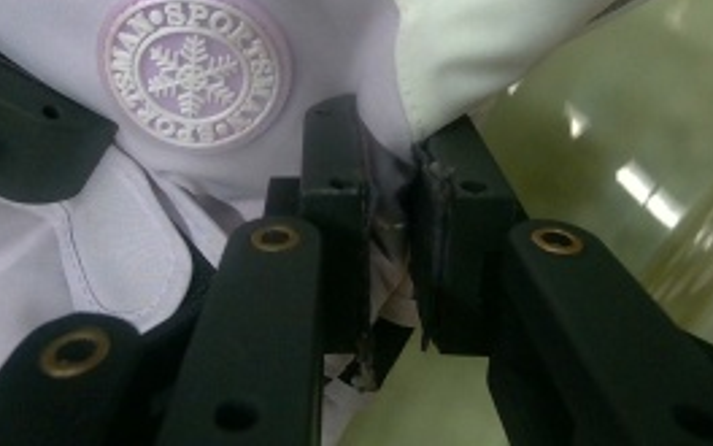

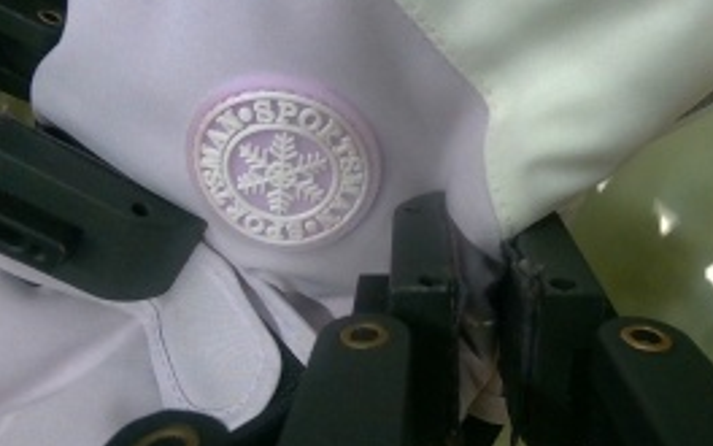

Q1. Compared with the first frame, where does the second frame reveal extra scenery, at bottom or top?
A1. top

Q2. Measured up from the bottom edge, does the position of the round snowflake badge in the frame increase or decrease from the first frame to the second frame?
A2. decrease

